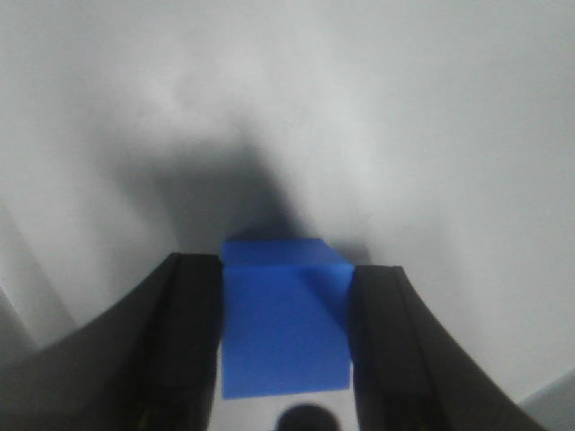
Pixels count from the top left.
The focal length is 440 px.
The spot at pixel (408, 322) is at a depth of 96 mm.
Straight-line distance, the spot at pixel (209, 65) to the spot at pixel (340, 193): 61 mm.
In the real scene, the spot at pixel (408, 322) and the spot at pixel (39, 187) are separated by 114 mm, point to point.
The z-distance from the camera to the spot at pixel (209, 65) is 143 mm.
